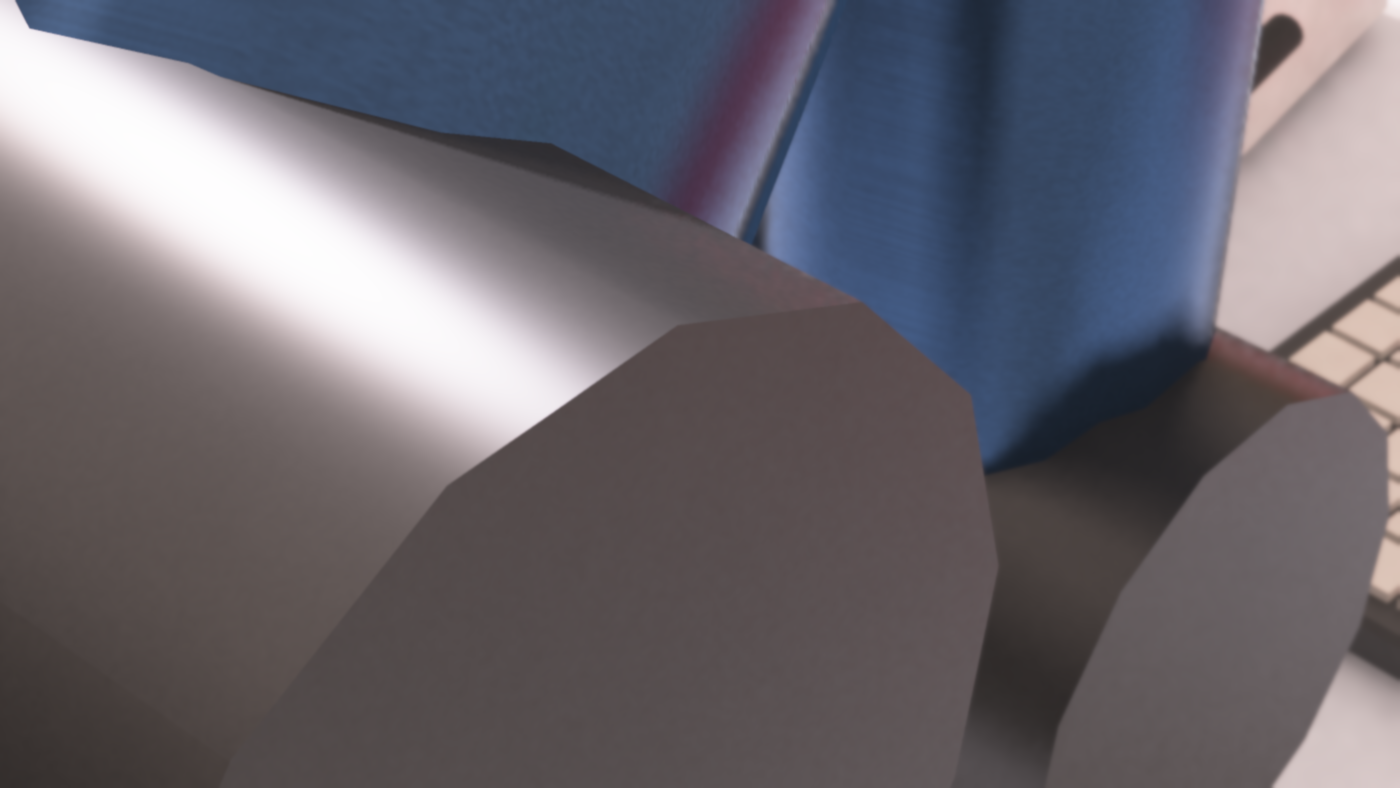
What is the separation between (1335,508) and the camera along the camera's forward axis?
0.578 meters

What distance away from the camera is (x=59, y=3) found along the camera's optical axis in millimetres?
275

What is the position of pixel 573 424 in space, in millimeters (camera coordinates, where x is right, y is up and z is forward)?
(-9, -2, 237)

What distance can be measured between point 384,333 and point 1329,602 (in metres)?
0.382

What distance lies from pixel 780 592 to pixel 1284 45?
0.610 meters

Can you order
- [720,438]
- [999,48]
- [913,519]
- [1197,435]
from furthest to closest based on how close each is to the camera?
[1197,435] → [999,48] → [913,519] → [720,438]

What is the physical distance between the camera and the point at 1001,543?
536 millimetres

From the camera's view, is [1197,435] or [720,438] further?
[1197,435]

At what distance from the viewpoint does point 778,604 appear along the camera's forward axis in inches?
10.65

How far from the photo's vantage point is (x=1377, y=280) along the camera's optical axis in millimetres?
899

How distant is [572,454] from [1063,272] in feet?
0.947

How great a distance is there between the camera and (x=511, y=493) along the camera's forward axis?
0.769 feet

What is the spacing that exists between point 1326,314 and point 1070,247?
1.276ft

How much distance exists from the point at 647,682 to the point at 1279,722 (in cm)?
36.1

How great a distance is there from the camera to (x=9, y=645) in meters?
0.234

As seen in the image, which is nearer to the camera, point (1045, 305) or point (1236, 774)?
point (1045, 305)

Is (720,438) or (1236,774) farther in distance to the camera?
(1236,774)

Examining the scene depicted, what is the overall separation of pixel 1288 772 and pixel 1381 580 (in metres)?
0.058

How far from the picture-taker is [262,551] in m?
0.230

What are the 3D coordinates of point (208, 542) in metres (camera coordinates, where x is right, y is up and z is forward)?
(-0.035, -0.011, 0.232)

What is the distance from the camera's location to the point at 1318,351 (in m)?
0.871

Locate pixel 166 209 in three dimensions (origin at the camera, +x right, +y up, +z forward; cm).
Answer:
(-4.2, 1.4, 25.4)

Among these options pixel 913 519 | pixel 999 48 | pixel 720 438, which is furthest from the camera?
pixel 999 48
